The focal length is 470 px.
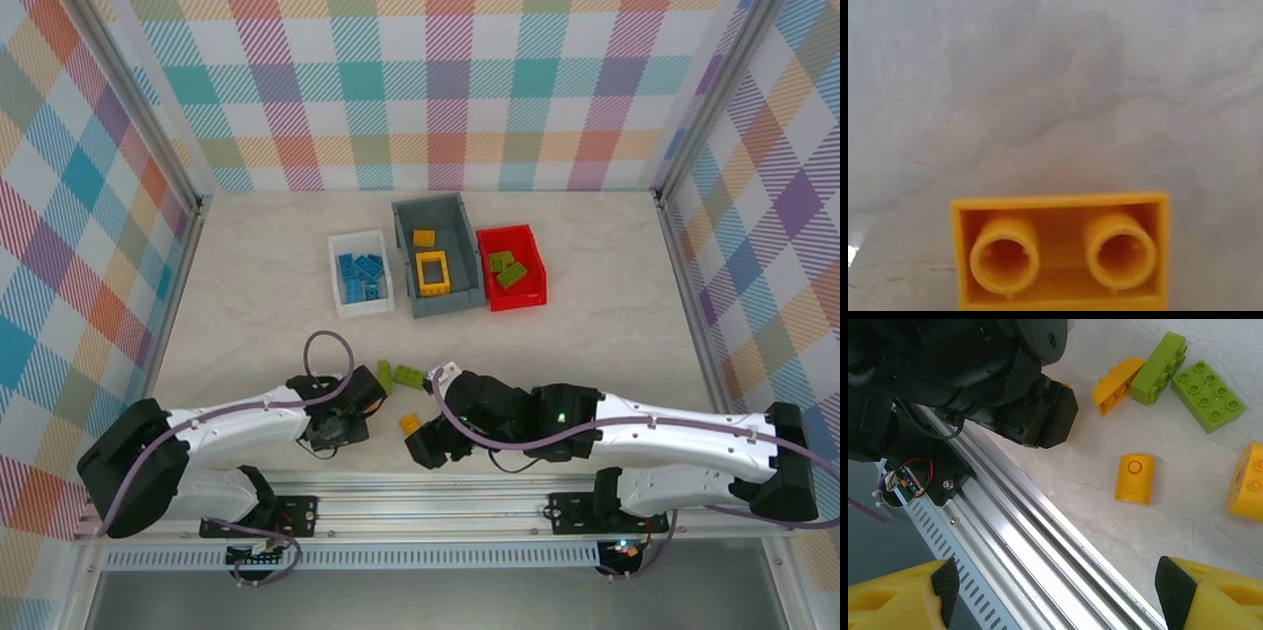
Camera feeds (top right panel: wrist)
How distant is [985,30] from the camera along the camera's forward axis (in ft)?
0.265

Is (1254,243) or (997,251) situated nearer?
(997,251)

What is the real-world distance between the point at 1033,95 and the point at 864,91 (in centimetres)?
2.9

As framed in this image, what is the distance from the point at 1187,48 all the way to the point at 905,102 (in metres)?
0.049

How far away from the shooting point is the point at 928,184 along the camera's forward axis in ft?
0.275

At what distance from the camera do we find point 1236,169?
0.283 feet

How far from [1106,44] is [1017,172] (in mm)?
27

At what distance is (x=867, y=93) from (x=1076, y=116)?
0.118 ft

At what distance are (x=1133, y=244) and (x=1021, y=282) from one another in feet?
0.056

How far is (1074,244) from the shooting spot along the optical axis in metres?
0.070

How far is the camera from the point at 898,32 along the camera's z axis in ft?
0.263

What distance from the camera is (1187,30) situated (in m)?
0.082

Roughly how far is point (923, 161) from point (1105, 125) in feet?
0.107

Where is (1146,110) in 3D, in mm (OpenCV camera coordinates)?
(16, -8, 84)

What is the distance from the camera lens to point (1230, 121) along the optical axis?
0.085 metres

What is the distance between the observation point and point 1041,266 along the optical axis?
7.1 cm

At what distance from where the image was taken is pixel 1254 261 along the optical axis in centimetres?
8.9

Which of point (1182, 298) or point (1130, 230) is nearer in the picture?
point (1130, 230)

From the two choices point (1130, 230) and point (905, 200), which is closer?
point (1130, 230)

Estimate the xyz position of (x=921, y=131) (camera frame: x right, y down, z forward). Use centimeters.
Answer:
(-2.3, -0.4, 8.3)

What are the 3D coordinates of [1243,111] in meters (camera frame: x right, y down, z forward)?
(0.033, -0.008, 0.085)
